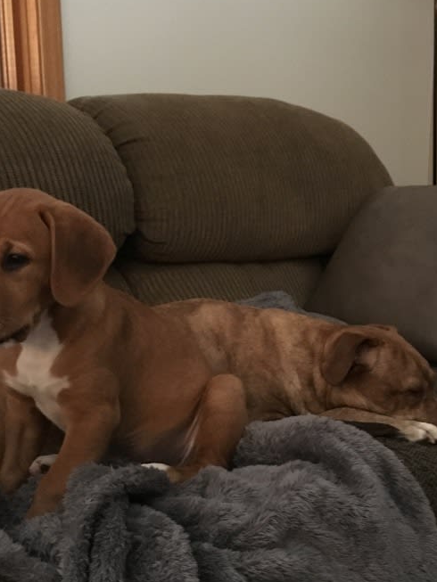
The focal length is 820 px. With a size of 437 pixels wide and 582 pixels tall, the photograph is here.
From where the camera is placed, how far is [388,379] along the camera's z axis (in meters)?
1.90

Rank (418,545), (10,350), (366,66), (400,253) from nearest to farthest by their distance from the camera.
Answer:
1. (418,545)
2. (10,350)
3. (400,253)
4. (366,66)

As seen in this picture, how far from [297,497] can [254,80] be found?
2.74 m

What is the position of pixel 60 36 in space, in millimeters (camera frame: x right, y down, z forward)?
(-542, -868, 2836)

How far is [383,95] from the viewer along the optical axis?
4.44 metres

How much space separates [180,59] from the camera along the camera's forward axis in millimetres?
3335

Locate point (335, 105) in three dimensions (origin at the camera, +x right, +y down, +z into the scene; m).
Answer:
(0.59, -0.92, 4.14)

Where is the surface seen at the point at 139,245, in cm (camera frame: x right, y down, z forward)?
(-23, -13, 236)

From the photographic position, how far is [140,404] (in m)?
1.65

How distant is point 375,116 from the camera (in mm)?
4396

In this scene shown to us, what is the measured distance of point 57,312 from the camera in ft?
4.97

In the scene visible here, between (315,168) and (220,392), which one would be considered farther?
(315,168)

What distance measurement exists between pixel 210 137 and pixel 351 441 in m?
1.37

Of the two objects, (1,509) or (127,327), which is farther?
(127,327)

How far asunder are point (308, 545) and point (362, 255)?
1513 millimetres

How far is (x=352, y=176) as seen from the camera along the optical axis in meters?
2.86

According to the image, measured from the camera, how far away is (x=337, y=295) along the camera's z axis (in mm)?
2564

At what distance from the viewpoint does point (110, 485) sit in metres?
1.17

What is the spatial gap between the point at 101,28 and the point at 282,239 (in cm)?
109

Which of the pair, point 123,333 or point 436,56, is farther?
point 436,56

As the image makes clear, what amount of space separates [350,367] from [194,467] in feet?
1.75

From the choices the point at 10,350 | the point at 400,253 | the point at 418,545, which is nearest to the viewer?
the point at 418,545

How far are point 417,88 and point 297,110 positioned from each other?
1996 millimetres
